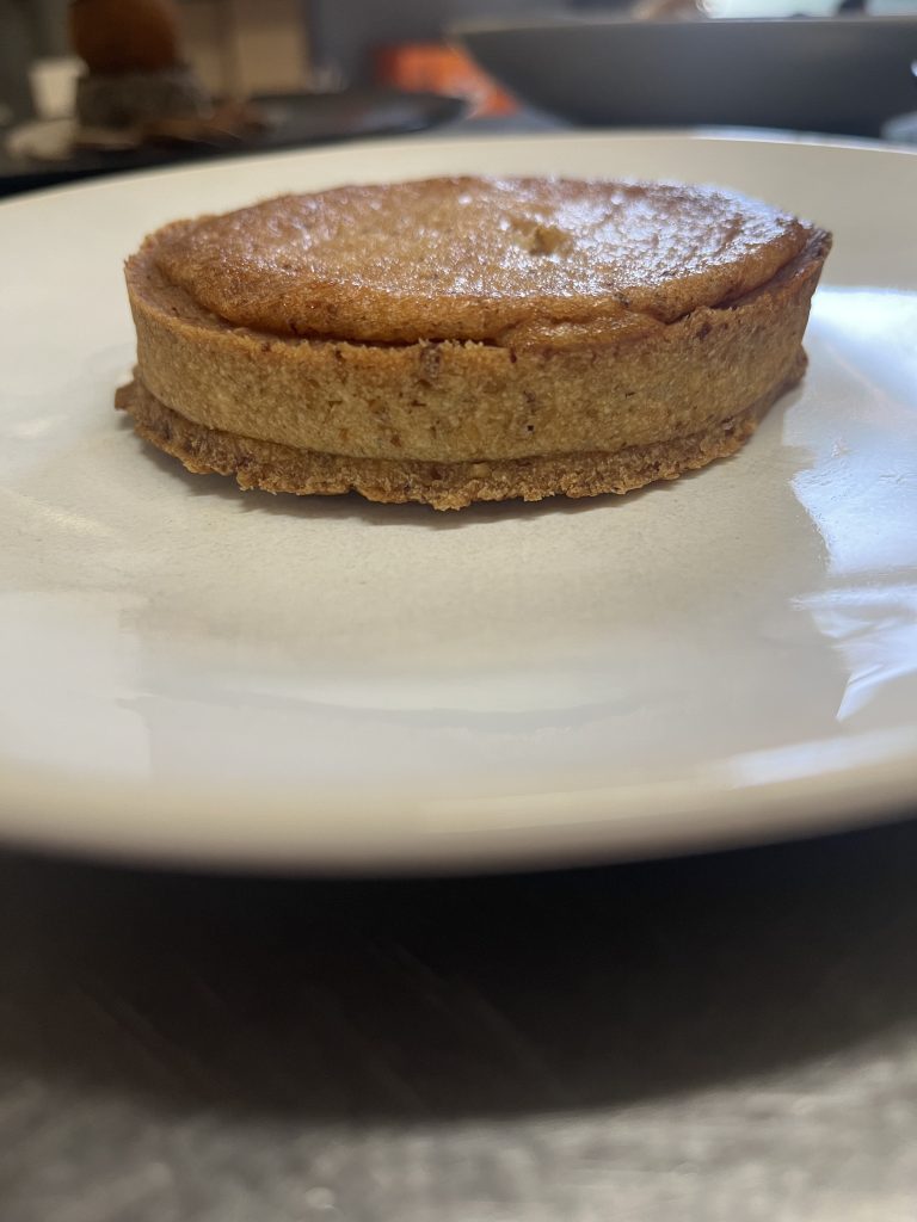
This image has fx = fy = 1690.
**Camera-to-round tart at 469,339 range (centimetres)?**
19.3 centimetres

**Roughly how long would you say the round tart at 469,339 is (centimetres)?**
8.0 centimetres

